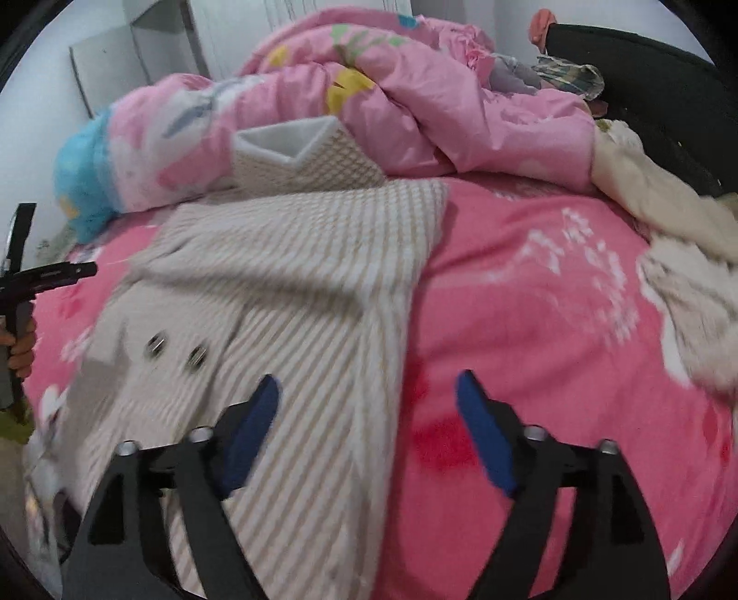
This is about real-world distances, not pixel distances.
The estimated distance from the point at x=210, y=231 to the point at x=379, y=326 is 26.6 centimetres.
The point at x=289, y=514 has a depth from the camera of 14.5 centimetres.
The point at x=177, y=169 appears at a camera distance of 40.7 centimetres.
